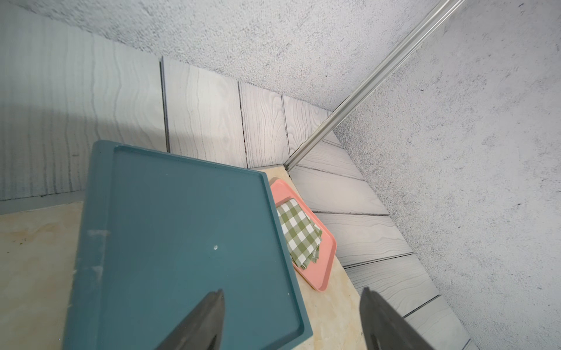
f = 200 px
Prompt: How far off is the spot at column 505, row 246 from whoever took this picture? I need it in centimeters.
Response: 47 centimeters.

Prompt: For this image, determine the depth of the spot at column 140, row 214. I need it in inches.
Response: 6 inches.

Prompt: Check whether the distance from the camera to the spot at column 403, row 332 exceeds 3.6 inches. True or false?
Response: False.

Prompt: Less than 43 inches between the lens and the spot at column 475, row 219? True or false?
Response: True.

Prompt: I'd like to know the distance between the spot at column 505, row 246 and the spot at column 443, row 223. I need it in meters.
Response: 0.12 meters.

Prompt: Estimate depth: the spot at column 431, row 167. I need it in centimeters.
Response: 53 centimeters.

